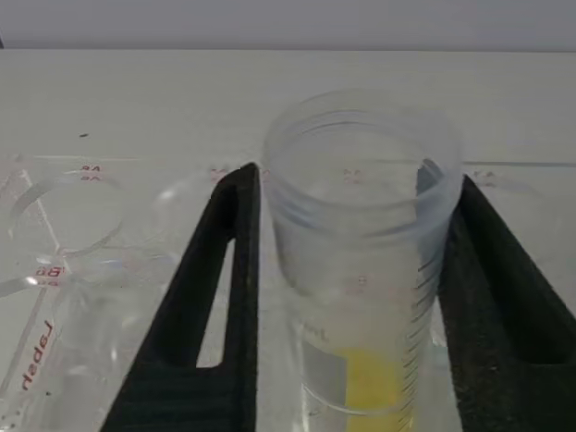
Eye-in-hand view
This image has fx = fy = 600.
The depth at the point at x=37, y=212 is 26 cm.
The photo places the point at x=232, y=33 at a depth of 34 cm.
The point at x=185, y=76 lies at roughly 33 cm from the camera.
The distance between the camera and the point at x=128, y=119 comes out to 30 cm.
